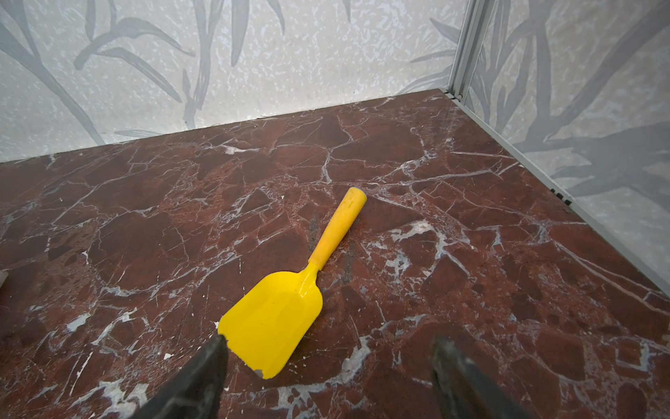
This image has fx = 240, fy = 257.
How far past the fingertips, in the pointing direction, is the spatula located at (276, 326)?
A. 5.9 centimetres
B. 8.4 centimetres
B.
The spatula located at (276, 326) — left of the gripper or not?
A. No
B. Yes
B.
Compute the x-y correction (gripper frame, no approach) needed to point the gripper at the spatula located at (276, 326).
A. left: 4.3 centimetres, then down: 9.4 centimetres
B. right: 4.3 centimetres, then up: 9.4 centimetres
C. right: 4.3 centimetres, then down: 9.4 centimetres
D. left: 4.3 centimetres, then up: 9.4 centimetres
A.
